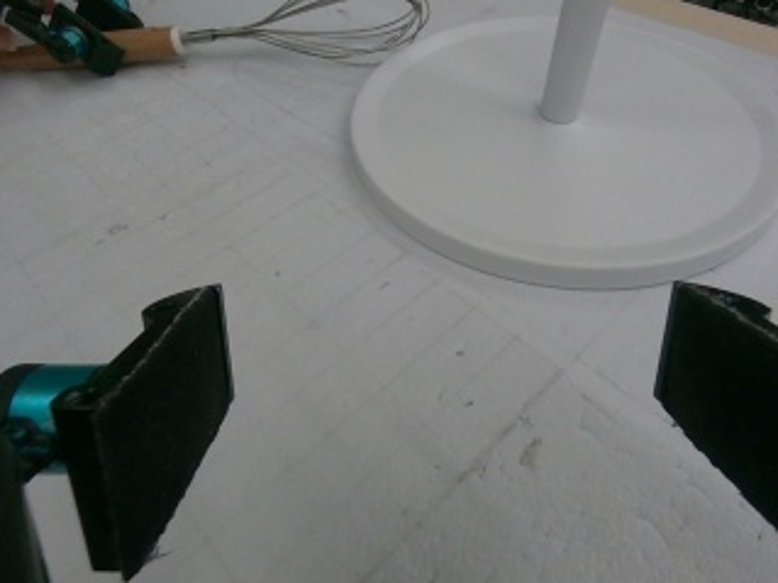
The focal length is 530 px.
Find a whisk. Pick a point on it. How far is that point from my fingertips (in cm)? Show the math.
Where the fingertips would meet: at (429, 320), depth ~ 11.2 cm
Whisk: at (354, 42), depth ~ 34.2 cm
Ahead = object depth - fingertip depth = 34.2 - 11.2 = 23.0 cm
Right of the fingertips ~ -3.0 cm
Down from the fingertips ~ -16.6 cm
Total distance = sqrt(ahead**2 + right**2 + down**2) = sqrt(23.0**2 + (-3.0)**2 + (-16.6)**2) = 28.5 cm
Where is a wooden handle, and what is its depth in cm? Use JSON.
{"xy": [149, 45], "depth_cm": 32.0}
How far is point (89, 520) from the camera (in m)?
0.064
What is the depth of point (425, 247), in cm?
22.1
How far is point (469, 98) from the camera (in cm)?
27.4
